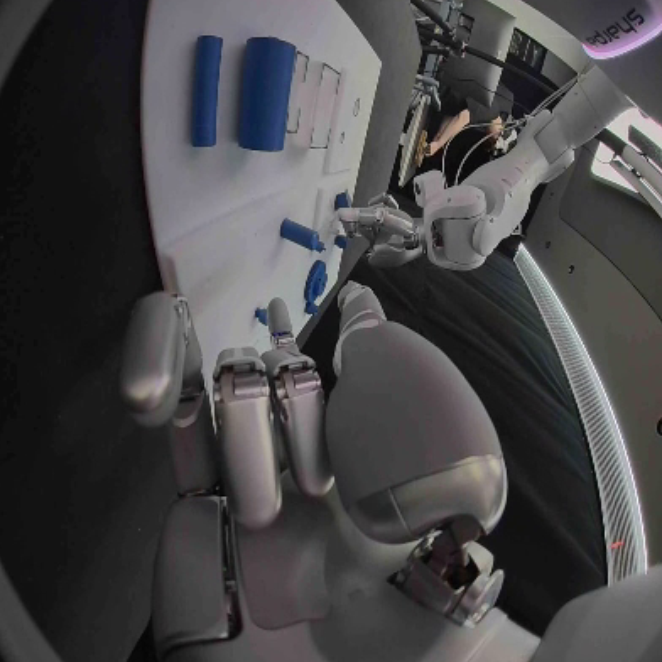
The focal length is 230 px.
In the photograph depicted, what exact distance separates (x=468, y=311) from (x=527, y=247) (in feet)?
7.686

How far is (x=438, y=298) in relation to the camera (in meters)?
1.321

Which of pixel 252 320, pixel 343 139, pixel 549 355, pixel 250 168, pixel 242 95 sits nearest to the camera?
pixel 242 95

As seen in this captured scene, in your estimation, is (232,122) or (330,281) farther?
(330,281)

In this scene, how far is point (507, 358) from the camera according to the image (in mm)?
1180

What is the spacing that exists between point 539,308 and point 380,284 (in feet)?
6.919

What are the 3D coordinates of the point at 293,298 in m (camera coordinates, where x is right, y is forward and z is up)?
(-0.053, 0.314, 0.036)

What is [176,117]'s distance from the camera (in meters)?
0.084

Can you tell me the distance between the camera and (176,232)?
11.5 centimetres

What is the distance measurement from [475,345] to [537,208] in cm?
286.9

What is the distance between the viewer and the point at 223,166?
127mm

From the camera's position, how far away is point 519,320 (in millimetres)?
1565

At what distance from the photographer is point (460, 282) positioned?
157.8 centimetres

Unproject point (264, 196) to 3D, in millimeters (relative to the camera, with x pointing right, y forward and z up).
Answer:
(-58, 177, 91)

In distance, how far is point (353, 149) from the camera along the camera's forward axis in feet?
1.001

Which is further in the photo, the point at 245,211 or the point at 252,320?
the point at 252,320

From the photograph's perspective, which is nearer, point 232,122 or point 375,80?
point 232,122

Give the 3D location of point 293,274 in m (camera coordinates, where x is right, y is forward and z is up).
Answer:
(-0.047, 0.277, 0.056)

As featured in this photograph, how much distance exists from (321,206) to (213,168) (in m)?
0.179

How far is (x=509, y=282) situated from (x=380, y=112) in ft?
8.262

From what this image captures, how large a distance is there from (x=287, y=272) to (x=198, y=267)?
5.08 inches

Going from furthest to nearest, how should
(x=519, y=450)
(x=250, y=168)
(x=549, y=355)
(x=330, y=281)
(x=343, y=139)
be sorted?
(x=549, y=355) → (x=519, y=450) → (x=330, y=281) → (x=343, y=139) → (x=250, y=168)

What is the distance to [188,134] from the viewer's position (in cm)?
9.5
